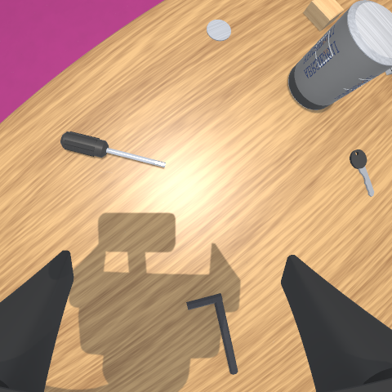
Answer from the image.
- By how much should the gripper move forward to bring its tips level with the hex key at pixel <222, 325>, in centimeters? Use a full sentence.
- The hex key at pixel <222, 325> lies ahead of the gripper tips, along the gripper axis, by 11.0 centimeters.
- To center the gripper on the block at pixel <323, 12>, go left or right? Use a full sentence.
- To reach the block at pixel <323, 12>, the hand has to go right.
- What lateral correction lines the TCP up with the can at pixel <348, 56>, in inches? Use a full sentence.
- To line the gripper up with the can at pixel <348, 56>, it needs to move 4.9 inches to the right.
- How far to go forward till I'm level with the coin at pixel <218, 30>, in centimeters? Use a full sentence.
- The gripper's remaining advance to be level with the coin at pixel <218, 30> is 25.0 centimeters.
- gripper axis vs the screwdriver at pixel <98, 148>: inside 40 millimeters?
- No.
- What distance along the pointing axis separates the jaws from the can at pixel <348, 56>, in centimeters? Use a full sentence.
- Only counting the approach direction, the can at pixel <348, 56> is forward of the fingertip plane by 11.8 centimeters.
